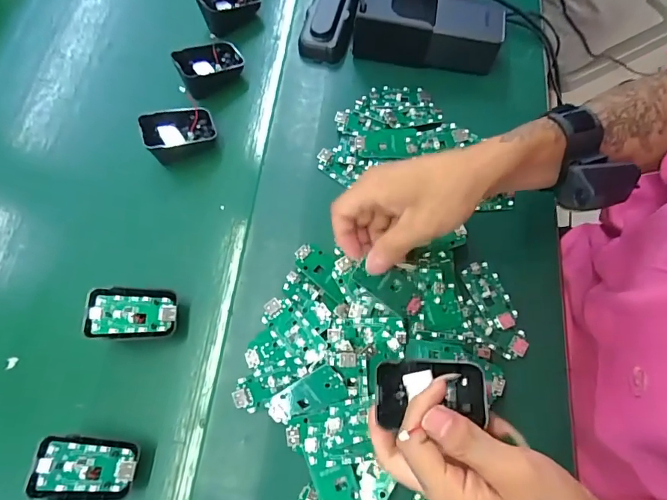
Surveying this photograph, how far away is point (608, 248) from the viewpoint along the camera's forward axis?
430 millimetres

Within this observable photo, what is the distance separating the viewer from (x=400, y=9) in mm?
439

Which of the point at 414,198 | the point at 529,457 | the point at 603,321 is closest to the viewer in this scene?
the point at 529,457

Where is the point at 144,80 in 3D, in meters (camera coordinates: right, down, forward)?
(-0.221, -0.200, 0.521)

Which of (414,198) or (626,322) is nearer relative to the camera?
(414,198)

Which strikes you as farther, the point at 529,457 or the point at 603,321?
the point at 603,321

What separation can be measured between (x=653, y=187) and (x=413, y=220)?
0.272 meters

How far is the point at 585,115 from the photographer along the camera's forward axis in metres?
0.331

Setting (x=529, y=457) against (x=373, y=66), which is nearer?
(x=529, y=457)

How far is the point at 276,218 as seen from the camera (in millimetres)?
422

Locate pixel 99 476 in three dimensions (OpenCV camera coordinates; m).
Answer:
(-0.175, 0.170, 0.337)

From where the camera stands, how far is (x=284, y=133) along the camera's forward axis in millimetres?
446

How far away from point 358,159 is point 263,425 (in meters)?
0.260

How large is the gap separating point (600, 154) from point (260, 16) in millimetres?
416

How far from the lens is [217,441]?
353mm

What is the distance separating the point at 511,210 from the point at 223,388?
31.3cm

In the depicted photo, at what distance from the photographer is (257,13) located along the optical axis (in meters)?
0.528

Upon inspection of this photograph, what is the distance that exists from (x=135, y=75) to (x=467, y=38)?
1.251 ft

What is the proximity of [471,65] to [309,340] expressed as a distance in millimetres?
348

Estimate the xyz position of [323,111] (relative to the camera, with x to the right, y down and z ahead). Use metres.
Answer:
(-0.010, -0.146, 0.458)

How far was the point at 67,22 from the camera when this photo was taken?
0.544 m

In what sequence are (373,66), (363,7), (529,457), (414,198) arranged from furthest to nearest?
(373,66)
(363,7)
(414,198)
(529,457)

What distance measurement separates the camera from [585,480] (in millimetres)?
431
